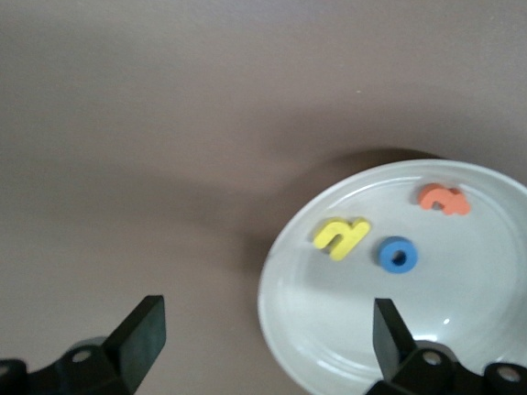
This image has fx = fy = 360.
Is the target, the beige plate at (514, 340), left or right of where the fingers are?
Right.

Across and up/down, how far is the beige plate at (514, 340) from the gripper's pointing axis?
16.4 cm right; 6.4 cm down.

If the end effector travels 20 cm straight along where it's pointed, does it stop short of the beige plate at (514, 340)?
No.

